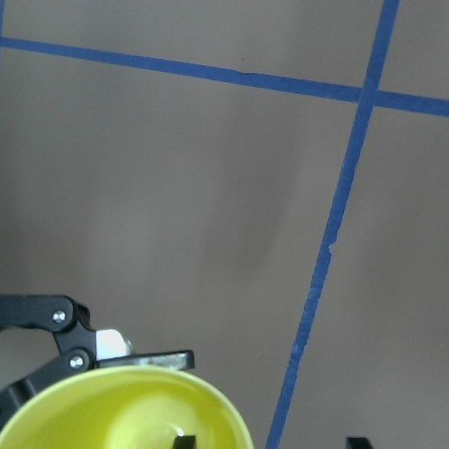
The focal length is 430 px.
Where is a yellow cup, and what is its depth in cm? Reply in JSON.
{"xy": [124, 407], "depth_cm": 17.6}
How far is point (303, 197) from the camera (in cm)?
30.8
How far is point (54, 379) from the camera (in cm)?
16.1
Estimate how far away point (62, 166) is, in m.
0.423
